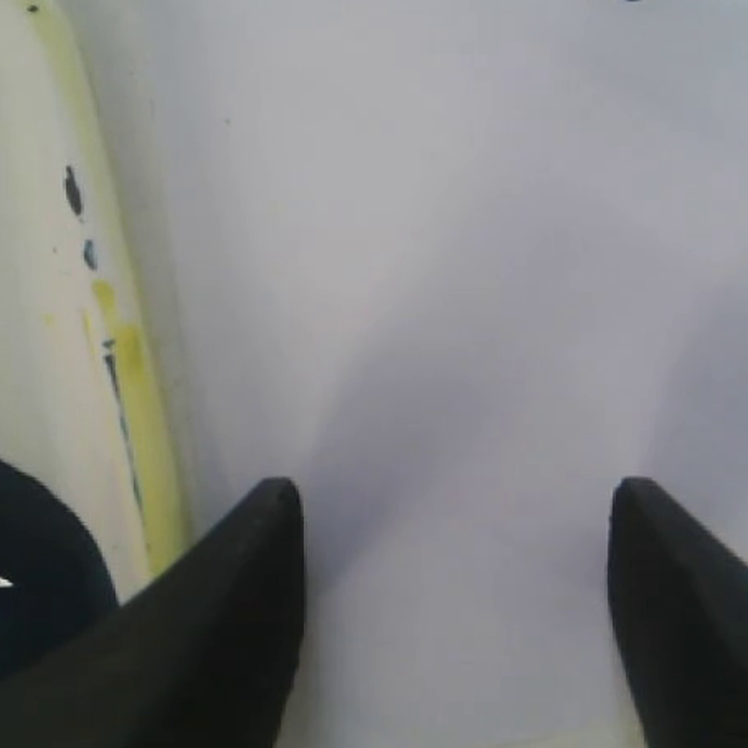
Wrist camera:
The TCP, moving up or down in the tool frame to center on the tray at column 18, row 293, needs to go 2.9cm up.
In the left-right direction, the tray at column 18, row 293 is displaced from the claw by 7.2cm left.
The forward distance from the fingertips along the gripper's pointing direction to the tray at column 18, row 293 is 2.7cm.
